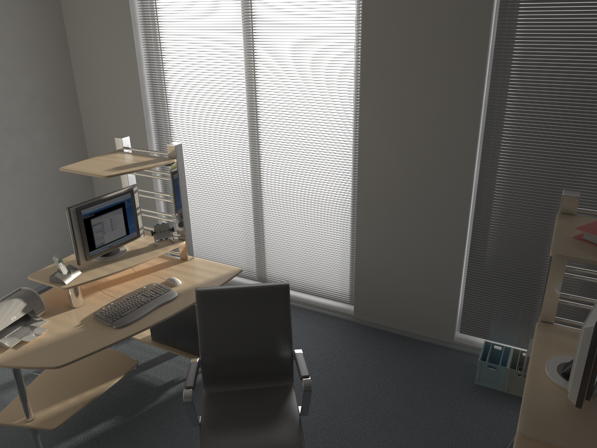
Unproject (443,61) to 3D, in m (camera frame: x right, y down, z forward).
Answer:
(0.90, -1.01, 3.21)

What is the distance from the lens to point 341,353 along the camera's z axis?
12.6 ft

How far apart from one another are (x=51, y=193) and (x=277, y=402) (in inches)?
128

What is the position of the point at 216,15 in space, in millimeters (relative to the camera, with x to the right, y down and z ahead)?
(-619, -1575, 3907)

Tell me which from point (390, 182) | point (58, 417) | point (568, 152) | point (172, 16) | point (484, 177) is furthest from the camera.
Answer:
point (172, 16)

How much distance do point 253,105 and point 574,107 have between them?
87.7 inches

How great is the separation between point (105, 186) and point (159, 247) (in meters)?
1.91

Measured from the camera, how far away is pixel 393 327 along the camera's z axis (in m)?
4.08

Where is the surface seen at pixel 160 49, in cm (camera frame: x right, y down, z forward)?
(-114, -144, 427)

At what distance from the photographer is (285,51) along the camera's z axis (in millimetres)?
3737

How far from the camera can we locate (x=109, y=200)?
3.25m

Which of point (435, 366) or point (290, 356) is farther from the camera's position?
point (435, 366)

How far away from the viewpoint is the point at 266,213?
4.36 meters

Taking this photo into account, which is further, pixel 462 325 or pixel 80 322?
pixel 462 325

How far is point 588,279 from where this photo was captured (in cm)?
246

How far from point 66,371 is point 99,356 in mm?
214

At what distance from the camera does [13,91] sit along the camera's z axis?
4257mm

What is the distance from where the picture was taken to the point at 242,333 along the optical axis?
266 cm

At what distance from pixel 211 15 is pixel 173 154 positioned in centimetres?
127

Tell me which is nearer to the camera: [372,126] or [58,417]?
[58,417]

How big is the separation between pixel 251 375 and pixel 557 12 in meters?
2.62

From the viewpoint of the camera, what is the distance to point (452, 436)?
308 cm

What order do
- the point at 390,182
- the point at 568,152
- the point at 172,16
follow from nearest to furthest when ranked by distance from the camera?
the point at 568,152 → the point at 390,182 → the point at 172,16
